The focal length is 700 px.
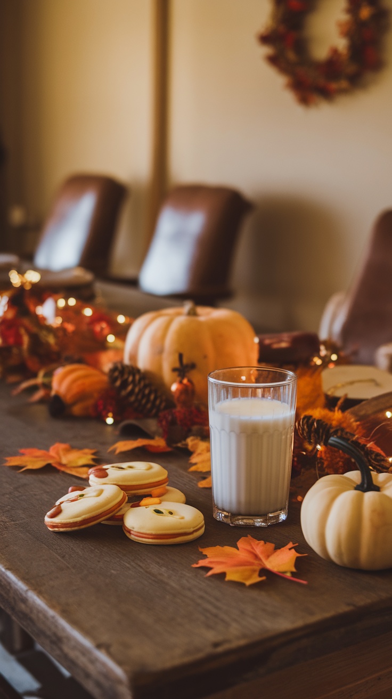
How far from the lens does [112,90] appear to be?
4254 millimetres

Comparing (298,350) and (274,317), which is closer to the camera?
(298,350)

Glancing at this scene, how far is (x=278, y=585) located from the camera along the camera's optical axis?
60cm

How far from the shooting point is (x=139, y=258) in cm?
420

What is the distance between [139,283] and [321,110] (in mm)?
1113

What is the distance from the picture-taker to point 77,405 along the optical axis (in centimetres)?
114

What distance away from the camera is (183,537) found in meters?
0.68

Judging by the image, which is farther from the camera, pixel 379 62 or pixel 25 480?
pixel 379 62

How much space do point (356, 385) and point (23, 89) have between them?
490cm

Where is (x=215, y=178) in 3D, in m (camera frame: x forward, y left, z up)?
(3.61, -0.10, 0.88)

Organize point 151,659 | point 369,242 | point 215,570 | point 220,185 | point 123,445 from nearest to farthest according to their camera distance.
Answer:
1. point 151,659
2. point 215,570
3. point 123,445
4. point 369,242
5. point 220,185

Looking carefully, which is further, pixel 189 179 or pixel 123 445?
pixel 189 179

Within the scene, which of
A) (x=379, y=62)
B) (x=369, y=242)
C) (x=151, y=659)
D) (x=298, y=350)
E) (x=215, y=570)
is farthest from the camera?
(x=379, y=62)

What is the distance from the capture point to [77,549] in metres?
0.67

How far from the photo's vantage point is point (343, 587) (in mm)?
599

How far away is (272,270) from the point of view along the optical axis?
11.0 ft

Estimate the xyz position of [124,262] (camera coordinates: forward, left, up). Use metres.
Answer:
(4.35, 0.44, 0.54)

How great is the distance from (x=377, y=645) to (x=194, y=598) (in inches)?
8.0

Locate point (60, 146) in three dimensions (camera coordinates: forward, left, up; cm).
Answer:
(487, 94, 141)

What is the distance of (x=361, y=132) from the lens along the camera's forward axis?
2.79 metres

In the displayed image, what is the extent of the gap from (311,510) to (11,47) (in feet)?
17.9

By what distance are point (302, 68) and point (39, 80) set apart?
2734 mm

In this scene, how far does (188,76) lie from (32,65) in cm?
194
